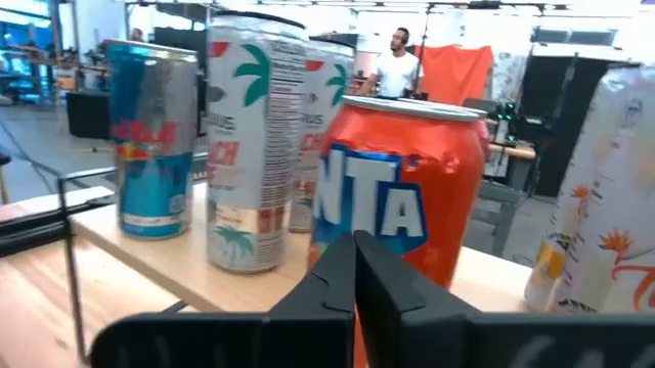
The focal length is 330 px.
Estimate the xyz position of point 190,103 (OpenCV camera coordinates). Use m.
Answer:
(-0.093, -0.057, 0.229)

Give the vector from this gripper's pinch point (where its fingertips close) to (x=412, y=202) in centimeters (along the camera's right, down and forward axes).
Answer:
(2.1, -1.3, 0.9)

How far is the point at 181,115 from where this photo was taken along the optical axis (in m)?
0.22

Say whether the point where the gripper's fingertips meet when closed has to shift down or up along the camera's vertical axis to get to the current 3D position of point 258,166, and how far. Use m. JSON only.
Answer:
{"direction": "up", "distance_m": 0.030}

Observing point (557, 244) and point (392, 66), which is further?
point (392, 66)

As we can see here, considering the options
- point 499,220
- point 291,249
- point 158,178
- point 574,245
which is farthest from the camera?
point 499,220

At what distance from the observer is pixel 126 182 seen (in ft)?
0.74

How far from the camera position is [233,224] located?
0.21m

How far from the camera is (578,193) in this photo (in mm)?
187

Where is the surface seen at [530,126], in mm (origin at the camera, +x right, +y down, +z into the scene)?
(1700, -496, 2699)

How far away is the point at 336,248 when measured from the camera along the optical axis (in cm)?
8.8

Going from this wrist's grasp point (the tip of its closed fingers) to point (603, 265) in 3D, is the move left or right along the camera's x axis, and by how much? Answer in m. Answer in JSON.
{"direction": "right", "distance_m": 0.095}

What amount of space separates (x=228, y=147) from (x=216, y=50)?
0.05 meters

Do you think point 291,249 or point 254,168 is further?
point 291,249

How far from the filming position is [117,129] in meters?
0.22

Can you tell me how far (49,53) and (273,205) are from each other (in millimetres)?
5241

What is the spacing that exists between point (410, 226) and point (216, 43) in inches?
5.49

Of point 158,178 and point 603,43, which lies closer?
point 158,178

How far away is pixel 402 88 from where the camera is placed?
10.761 feet

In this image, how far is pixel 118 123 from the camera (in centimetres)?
21.4

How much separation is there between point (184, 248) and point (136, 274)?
0.837ft

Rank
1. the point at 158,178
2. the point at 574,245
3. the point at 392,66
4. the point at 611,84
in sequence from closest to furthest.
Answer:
the point at 574,245 → the point at 611,84 → the point at 158,178 → the point at 392,66

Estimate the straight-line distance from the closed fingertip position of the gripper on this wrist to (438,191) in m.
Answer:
0.04

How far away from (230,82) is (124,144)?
3.73 inches

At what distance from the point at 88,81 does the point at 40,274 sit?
15.411 ft

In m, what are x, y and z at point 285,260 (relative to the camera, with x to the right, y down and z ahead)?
(-0.028, 0.053, 0.239)

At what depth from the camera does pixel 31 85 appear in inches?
159.42
